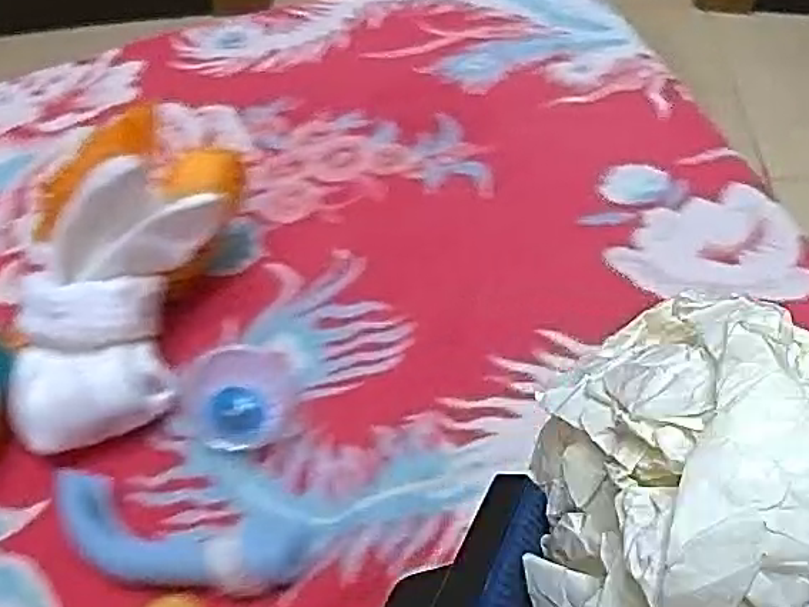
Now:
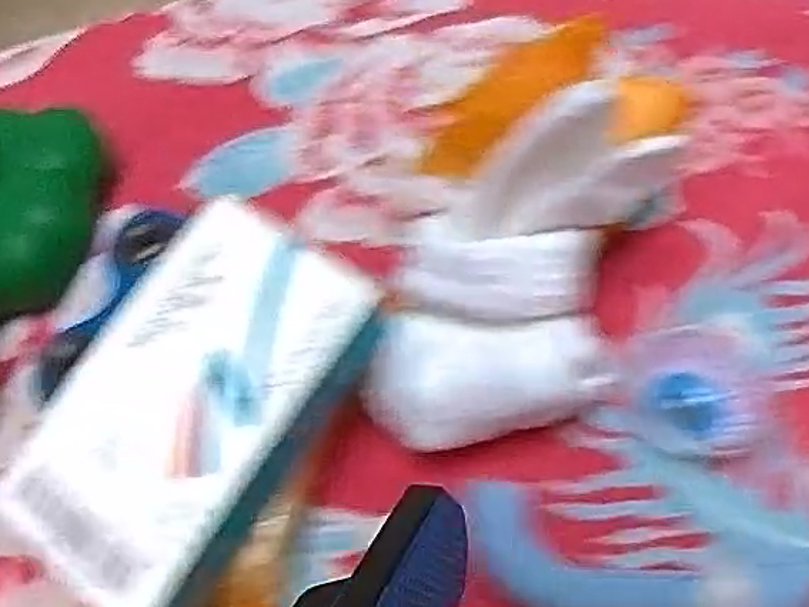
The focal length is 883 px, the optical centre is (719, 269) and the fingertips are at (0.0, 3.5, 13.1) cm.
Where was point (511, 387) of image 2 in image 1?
[89, 399]
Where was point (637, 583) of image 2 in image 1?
[178, 550]
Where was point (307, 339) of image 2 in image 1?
out of view
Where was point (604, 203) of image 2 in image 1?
[161, 252]
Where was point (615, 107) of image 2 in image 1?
[166, 173]
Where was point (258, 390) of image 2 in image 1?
out of view
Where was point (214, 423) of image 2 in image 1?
out of view
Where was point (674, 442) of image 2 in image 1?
[222, 441]
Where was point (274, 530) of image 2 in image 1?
out of view
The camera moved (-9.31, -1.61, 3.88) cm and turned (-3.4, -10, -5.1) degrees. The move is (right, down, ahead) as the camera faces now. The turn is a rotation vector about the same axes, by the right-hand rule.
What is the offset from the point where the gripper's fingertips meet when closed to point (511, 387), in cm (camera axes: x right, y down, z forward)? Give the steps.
Same point in image 1: (89, 399)
Lens distortion: too large to triangulate
Estimated depth ~ 18.2 cm
Right of the camera = (x - centre x) * depth / focal length = (511 - 719) * 18.2 / 883 = -4.3 cm
Down from the camera = (y - centre y) * depth / focal length = (387 - 269) * 18.2 / 883 = 2.4 cm
Offset = (right, down, depth) - fingertips = (-4.3, 2.4, 18.2) - (0.0, 3.5, 13.1) = (-4.3, -1.1, 5.1) cm
Between the fingers? no
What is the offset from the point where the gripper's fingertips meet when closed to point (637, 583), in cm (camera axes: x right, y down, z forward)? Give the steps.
Same point in image 1: (178, 550)
Lens distortion: too large to triangulate
Estimated depth ~ 16.8 cm
Right of the camera ~ -1.7 cm
Down from the camera ~ 6.3 cm
Offset = (right, down, depth) - fingertips = (-1.7, 6.3, 16.8) - (0.0, 3.5, 13.1) = (-1.7, 2.8, 3.7) cm
Between the fingers? no
